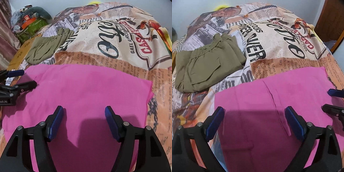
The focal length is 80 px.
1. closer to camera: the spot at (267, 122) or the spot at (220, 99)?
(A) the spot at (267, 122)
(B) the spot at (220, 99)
A
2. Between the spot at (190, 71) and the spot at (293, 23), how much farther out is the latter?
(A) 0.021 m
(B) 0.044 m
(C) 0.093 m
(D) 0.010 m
C
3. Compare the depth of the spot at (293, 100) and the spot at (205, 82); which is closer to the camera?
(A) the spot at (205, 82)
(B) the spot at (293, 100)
B
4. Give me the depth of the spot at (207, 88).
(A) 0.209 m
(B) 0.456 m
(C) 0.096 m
A
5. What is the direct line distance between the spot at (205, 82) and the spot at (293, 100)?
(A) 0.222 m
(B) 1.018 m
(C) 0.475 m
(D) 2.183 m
A
